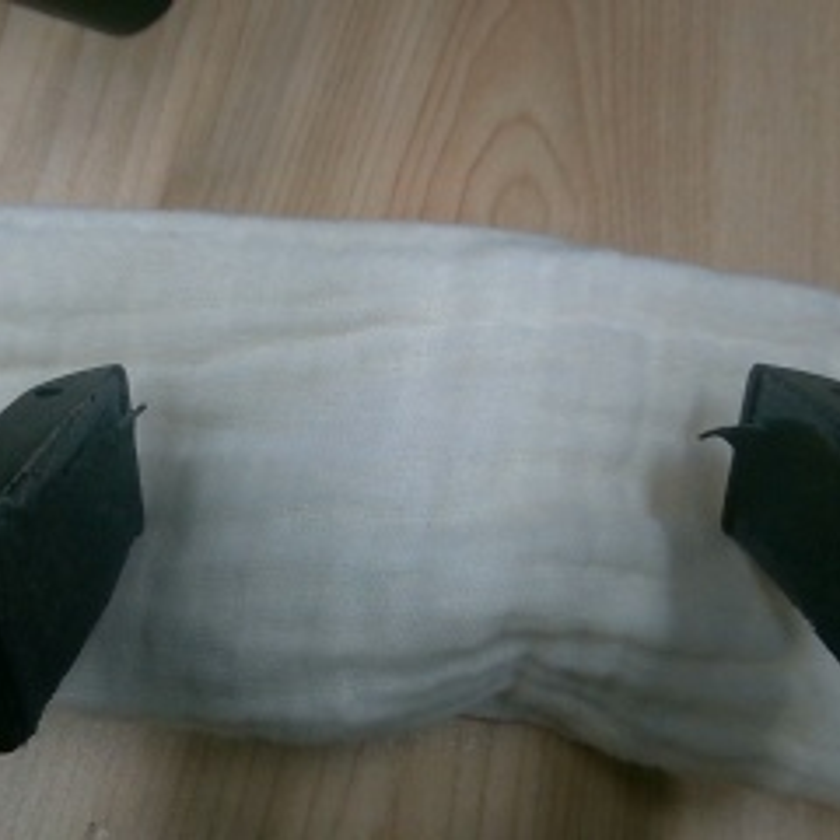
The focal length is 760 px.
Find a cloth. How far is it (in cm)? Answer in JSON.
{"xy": [432, 551], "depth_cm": 8.6}
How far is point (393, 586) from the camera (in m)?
0.085
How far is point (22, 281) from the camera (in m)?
0.096
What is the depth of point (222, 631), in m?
0.085
